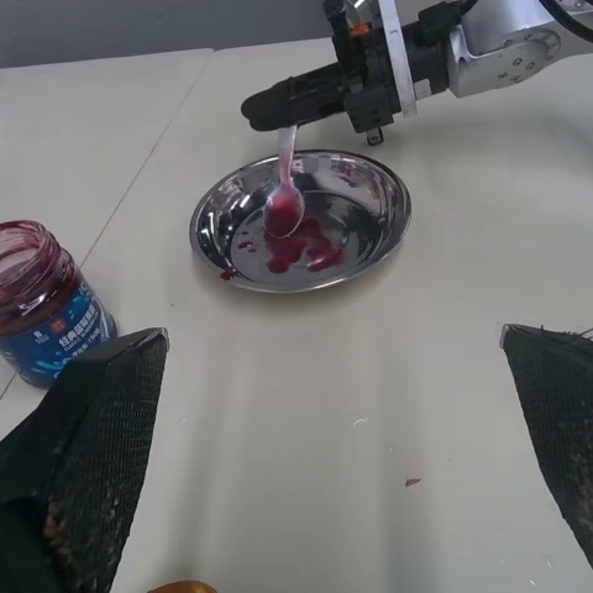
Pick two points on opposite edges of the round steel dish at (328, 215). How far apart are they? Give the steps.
Actual span ≈ 13.6 cm
Opposite edges: (190, 241), (409, 201)
Apparent span = √((409 − 190)² + (241 − 201)²) = 223 px
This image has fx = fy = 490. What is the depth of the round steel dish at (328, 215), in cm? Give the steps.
Depth = focal length × actual span ÷ apparent span = 490 × 13.6 ÷ 223 = 29.9 cm
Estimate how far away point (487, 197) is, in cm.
32.1
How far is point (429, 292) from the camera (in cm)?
27.7
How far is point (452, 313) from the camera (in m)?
0.26
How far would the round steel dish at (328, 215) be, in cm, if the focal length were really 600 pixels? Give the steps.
Depth = focal length × actual span ÷ apparent span = 600 × 13.6 ÷ 223 = 36.6 cm
